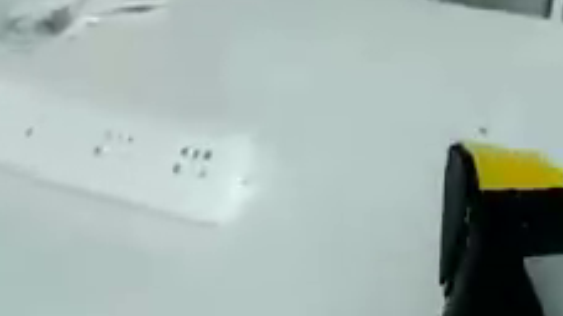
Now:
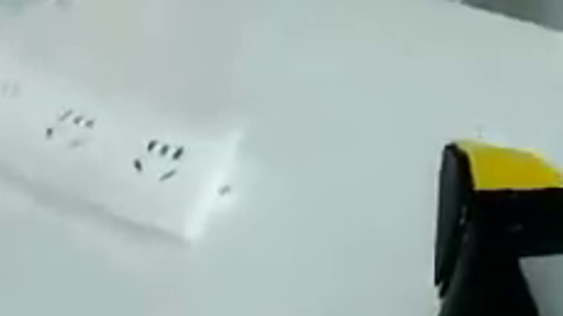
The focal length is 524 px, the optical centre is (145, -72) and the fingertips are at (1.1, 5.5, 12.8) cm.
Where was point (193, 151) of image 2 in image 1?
[219, 153]
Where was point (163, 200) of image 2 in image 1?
[196, 195]
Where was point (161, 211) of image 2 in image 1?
[194, 204]
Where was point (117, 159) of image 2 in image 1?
[156, 166]
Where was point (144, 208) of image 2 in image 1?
[179, 204]
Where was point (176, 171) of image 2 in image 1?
[207, 170]
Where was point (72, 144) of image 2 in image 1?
[117, 158]
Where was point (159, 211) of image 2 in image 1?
[192, 205]
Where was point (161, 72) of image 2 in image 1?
[172, 92]
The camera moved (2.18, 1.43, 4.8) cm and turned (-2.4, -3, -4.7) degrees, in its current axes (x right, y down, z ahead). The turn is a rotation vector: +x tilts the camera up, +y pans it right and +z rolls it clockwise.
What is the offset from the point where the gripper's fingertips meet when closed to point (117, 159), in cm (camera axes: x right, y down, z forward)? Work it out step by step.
Match in image 1: (156, 166)
Lens distortion: large, but it mostly cancels out here
Corrected for the turn = (156, 166) rotated by (2.4, 3, 4.7) degrees = (165, 142)
Shift in x = 165 - 117 = 48 px
Pixels from centre = 165 - 145 = 20 px
Depth = (focal length * move right - pixels from centre * move ahead) / shift = (524 * 2.18 - 20 * 4.8) / 48 = (1142.32 - 96) / 48 = 1046.32 / 48 = 21.8 cm
Right of the camera: about -1.2 cm
Down from the camera: about 10.3 cm
From the fingertips = (right, down, depth) - fingertips = (-1.2, 10.3, 21.8) - (1.1, 5.5, 12.8) = (-2.3, 4.8, 9.0) cm
Would closing now pinch that exact spot? no
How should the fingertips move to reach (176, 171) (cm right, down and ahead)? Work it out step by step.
Match in image 1: (207, 170)
Lens distortion: large, but it mostly cancels out here
Corrected for the turn = (207, 170) rotated by (2.4, 3, 4.7) degrees = (215, 151)
Shift in x = 215 - 176 = 39 px
Pixels from centre = 215 - 145 = 70 px
Depth = (focal length * move right - pixels from centre * move ahead) / shift = (524 * 2.18 - 70 * 4.8) / 39 = (1142.32 - 336) / 39 = 806.32 / 39 = 20.7 cm
Right of the camera: about 1.3 cm
Down from the camera: about 10.5 cm
From the fingertips = (right, down, depth) - fingertips = (1.3, 10.5, 20.7) - (1.1, 5.5, 12.8) = (0.2, 5.0, 7.9) cm
Would closing now pinch that exact spot? no
